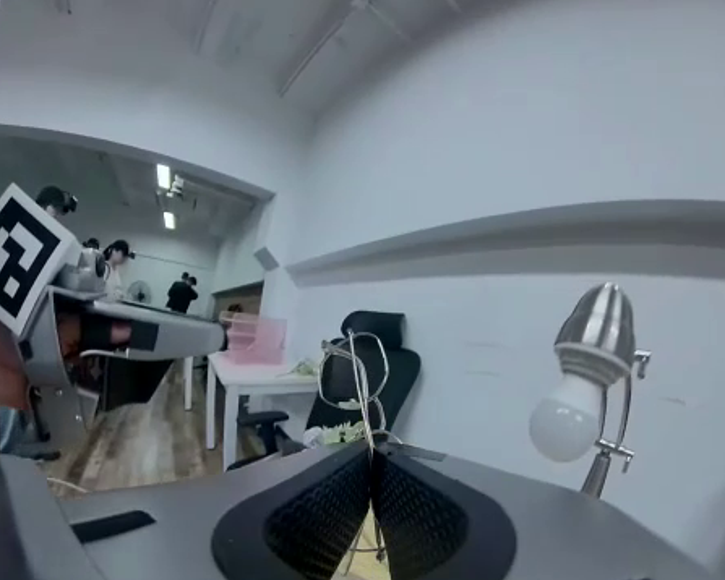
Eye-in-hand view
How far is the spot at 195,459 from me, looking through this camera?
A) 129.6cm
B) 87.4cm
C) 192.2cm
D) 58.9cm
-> A) 129.6cm
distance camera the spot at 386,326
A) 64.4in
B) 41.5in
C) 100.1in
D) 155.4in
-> B) 41.5in
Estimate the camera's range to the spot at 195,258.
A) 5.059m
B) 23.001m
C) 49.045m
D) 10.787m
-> A) 5.059m
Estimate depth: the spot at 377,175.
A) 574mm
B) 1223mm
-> B) 1223mm
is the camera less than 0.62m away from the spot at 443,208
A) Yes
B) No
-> B) No
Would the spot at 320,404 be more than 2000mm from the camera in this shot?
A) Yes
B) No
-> B) No
